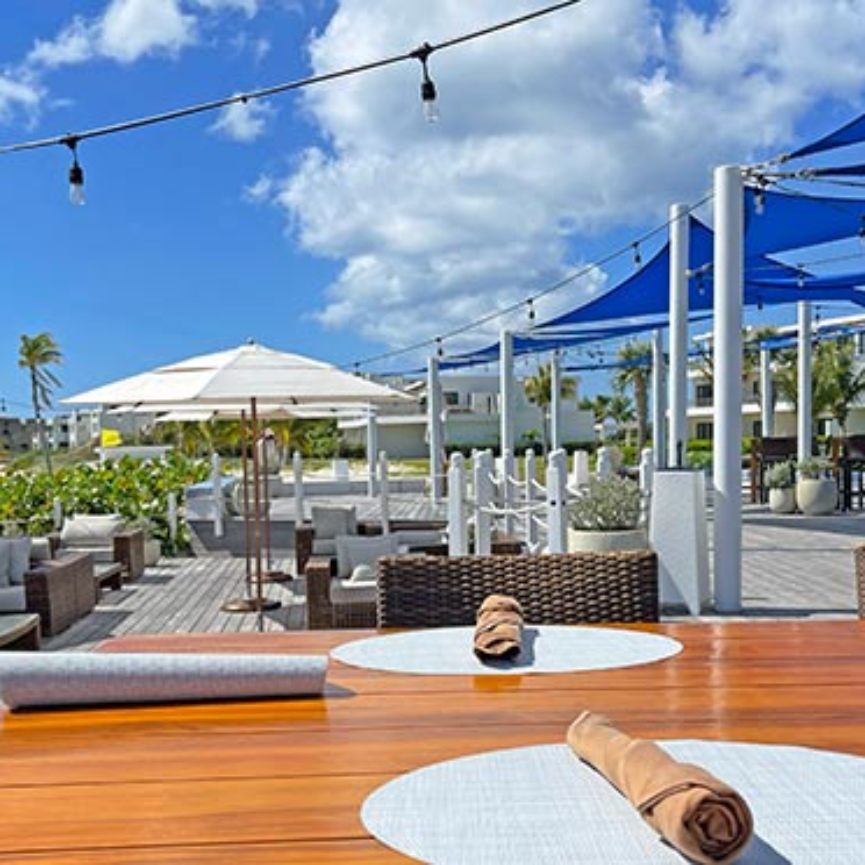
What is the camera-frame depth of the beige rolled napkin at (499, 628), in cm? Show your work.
Edge pixels: (499, 594), (499, 661)
True size parallel to the image plane ≈ 12.7 cm
Size in pixels = 661 − 594 = 67 px
Focal length ≈ 1000 px
Distance from the camera = focal length × true size ÷ size in pixels = 1000 × 12.7 ÷ 67 = 189.6 cm
